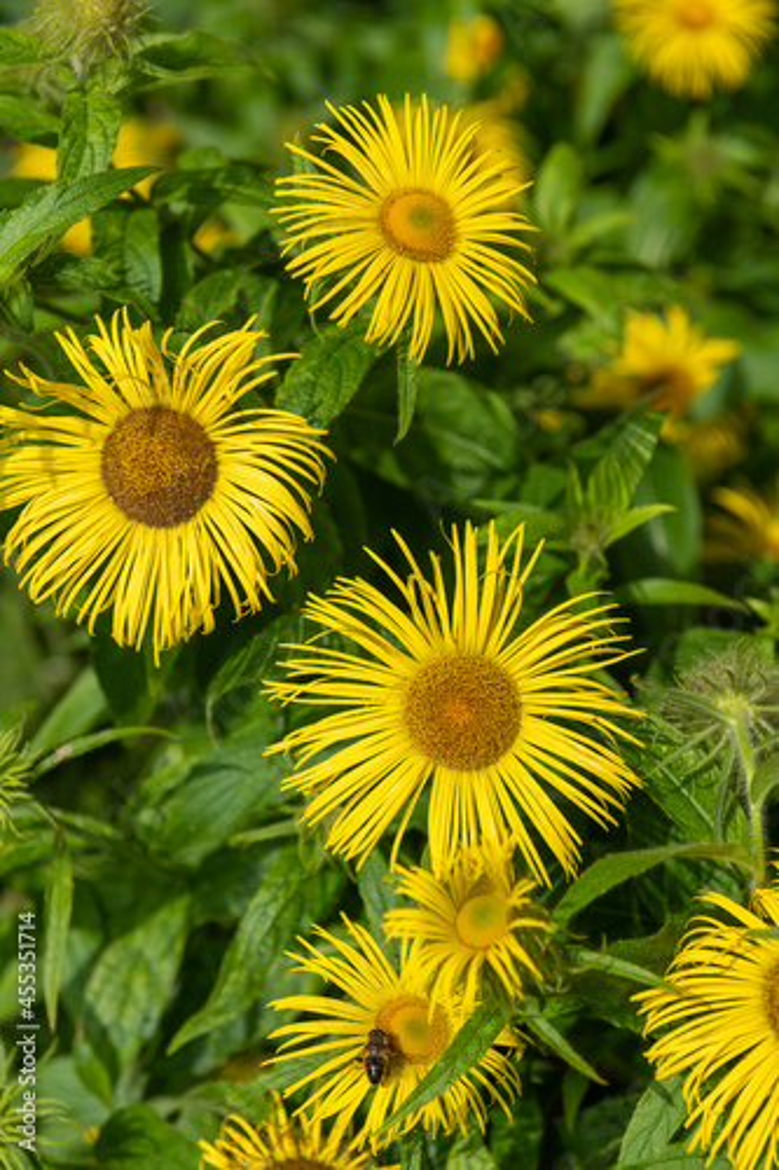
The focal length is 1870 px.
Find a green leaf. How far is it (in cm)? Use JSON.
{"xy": [251, 948], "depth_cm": 41.9}
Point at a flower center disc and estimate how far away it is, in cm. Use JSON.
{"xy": [160, 466], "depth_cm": 38.5}
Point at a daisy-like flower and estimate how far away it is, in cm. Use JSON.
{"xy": [457, 707], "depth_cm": 37.6}
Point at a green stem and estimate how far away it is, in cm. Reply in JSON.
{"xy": [749, 801], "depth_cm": 37.2}
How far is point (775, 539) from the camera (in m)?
0.545
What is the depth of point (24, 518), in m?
0.387
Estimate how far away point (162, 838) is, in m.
0.448
